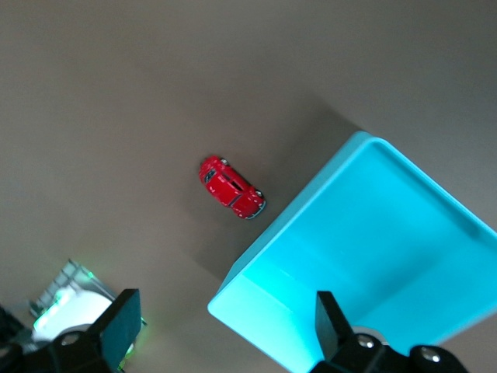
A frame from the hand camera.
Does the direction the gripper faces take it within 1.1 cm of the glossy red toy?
no
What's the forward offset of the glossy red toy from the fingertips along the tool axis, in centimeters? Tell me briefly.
23.5 cm more.
